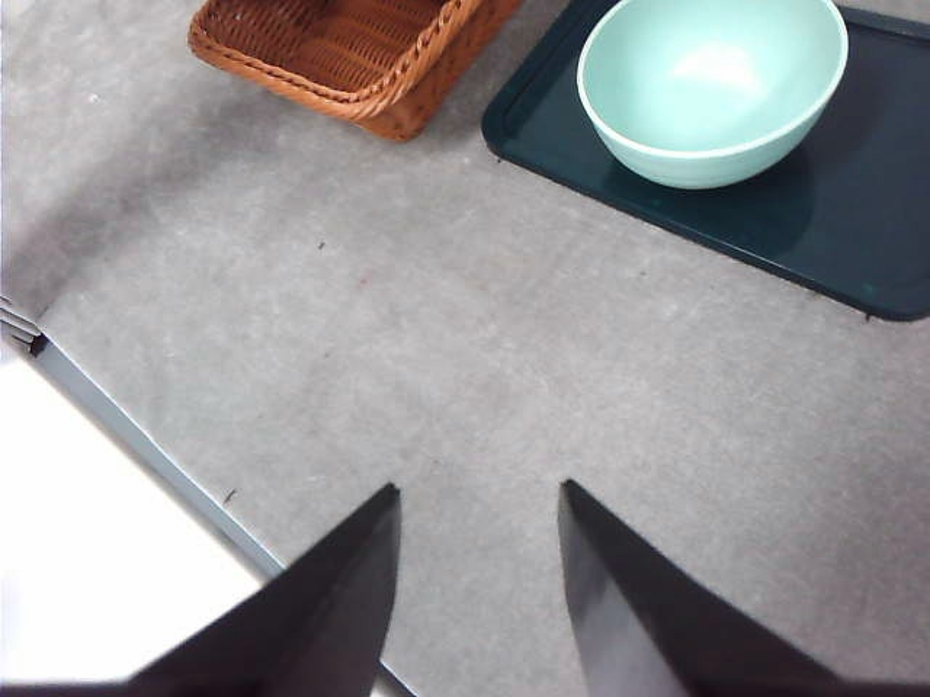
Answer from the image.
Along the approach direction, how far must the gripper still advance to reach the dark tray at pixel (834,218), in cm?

about 21.4 cm

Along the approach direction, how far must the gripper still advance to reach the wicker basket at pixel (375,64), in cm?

about 38.7 cm

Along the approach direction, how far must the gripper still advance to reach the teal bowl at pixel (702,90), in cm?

about 29.0 cm

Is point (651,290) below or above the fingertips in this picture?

above

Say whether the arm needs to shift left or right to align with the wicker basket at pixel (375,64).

left

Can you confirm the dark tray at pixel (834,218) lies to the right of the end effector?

yes

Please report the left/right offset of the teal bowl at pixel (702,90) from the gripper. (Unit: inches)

right 5.0 in

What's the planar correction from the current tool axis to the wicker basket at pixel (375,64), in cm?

left 6.9 cm, up 9.0 cm

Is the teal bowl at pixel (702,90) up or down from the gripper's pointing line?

up

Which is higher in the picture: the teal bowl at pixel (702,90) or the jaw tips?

the teal bowl at pixel (702,90)

